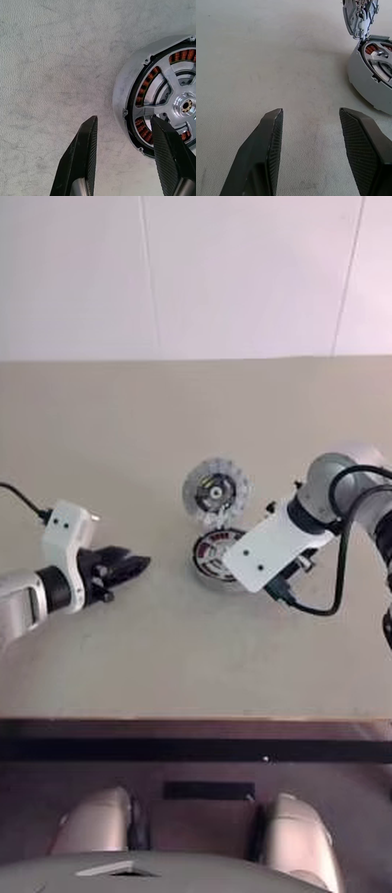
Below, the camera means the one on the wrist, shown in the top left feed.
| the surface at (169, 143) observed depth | 7.1 centimetres |
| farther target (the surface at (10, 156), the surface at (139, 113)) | the surface at (10, 156) |
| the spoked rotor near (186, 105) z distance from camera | 11.1 centimetres |
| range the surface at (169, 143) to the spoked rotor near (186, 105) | 5.2 centimetres |
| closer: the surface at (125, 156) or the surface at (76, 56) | the surface at (76, 56) |
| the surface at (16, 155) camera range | 12.9 centimetres |
